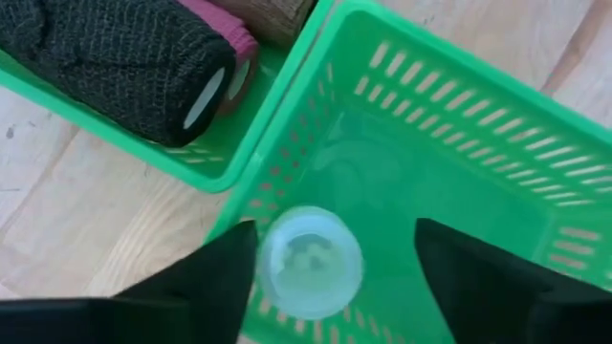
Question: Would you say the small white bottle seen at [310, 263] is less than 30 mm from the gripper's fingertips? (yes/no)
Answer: yes

